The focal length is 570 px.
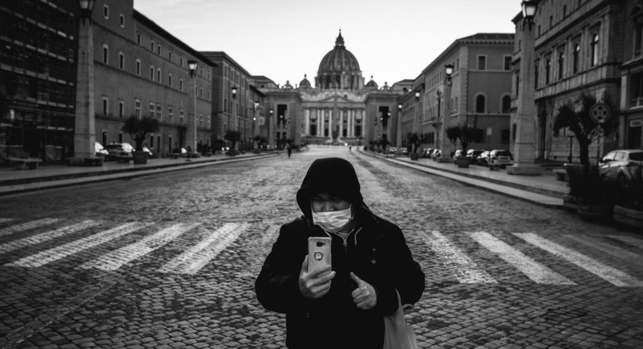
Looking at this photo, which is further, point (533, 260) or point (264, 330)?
point (533, 260)

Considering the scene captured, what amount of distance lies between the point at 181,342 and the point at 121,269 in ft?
9.68

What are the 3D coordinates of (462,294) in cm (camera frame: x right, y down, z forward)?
(155, 132, 622)

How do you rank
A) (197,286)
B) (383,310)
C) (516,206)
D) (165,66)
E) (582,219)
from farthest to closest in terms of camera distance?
(165,66), (516,206), (582,219), (197,286), (383,310)

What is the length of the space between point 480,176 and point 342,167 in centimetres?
2466

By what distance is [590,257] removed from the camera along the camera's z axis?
847cm

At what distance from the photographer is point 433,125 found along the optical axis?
76.6m

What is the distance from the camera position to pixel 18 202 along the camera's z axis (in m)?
14.7

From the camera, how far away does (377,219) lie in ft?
9.26

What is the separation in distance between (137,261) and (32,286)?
1.59 m

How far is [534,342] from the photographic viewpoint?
4.75 m

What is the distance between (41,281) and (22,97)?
3408 cm

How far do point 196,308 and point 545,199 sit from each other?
43.4 ft

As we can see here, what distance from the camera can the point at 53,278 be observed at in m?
6.71

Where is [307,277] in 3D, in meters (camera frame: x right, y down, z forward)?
(-0.06, 0.44, 2.40)

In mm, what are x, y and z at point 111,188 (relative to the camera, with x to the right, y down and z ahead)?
(-7239, 472, 19531)

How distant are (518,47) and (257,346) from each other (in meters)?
60.3

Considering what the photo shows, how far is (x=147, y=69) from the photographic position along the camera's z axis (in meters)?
56.1

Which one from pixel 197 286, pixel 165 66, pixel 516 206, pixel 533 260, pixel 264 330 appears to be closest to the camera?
pixel 264 330

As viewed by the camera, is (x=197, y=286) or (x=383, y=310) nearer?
(x=383, y=310)

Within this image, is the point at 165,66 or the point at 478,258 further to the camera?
the point at 165,66

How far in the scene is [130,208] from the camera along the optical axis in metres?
13.6

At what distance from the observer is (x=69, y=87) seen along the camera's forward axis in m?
41.9
